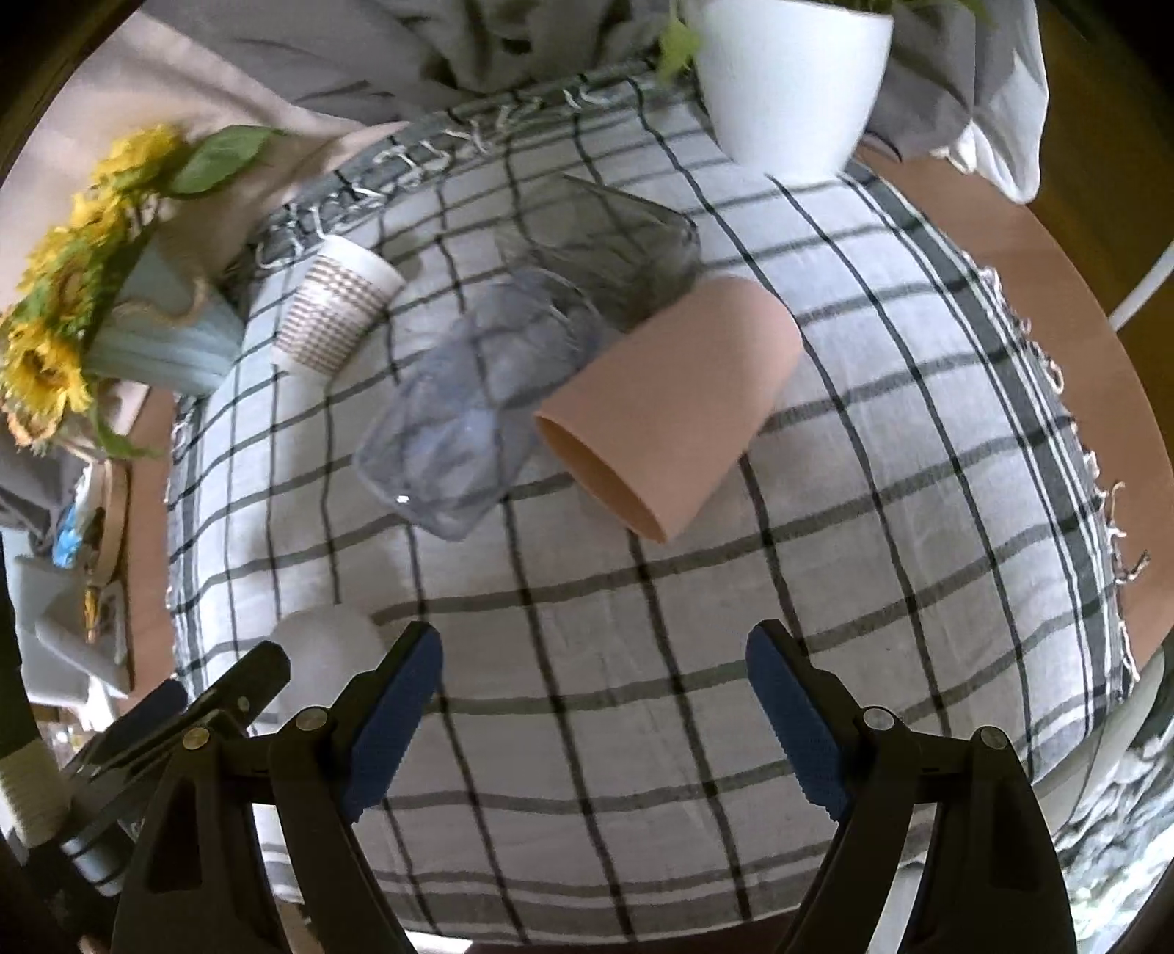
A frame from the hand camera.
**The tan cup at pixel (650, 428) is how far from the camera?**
about 15.0 cm

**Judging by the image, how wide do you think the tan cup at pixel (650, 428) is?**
about 6.4 cm

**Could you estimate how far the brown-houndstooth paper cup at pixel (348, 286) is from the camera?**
about 23.6 cm

